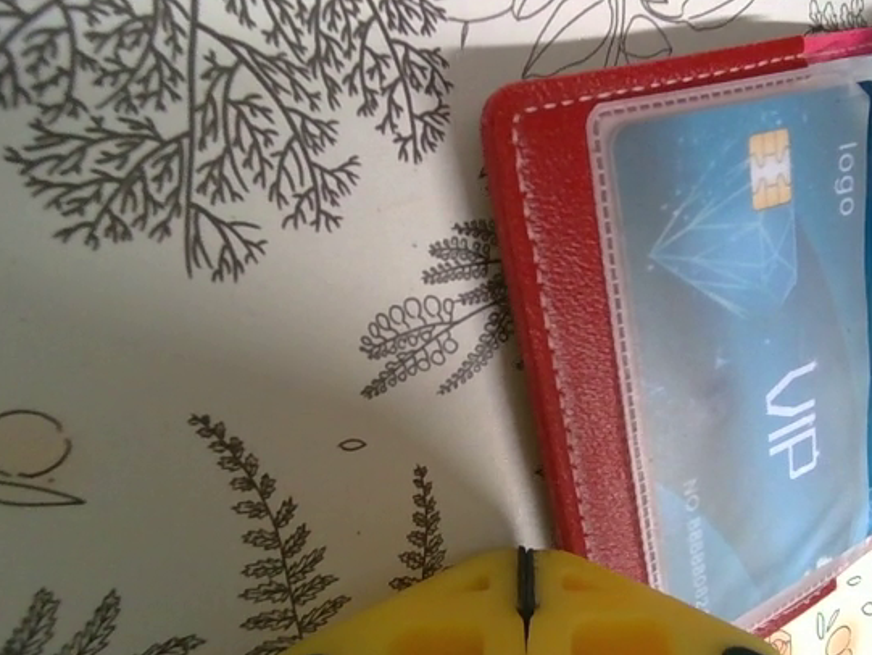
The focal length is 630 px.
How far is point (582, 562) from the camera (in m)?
0.085
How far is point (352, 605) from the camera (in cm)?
8.3
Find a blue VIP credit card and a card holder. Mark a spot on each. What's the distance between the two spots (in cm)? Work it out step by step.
Blue VIP credit card: at (742, 225), depth ≈ 9.4 cm
Card holder: at (545, 171), depth ≈ 7.7 cm
Difference in the image plane ≈ 3.1 cm
Depth difference = 9.4 - 7.7 = 1.7 cm
Straight-line distance = sqrt(difference in the image plane^2 + depth difference^2) = sqrt(3.1^2 + 1.7^2) = 3.5 cm
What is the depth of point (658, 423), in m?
0.094
